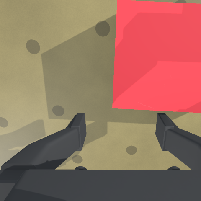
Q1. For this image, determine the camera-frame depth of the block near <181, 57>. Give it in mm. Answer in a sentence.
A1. The block near <181, 57> is at a depth of 83 millimeters.

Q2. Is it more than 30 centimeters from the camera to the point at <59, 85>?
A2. No

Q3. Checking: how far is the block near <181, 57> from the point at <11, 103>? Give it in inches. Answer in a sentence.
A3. Measured in 3D, the distance from the block near <181, 57> to the point at <11, 103> is 5.9 inches.

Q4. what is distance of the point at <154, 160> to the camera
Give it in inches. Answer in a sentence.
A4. In this image, the depth of the point at <154, 160> is roughly 6.5 inches.

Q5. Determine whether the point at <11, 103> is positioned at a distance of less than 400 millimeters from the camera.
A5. Yes

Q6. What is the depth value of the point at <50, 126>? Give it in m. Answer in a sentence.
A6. Seen from the camera, the point at <50, 126> lies at a depth of 0.163 meters.

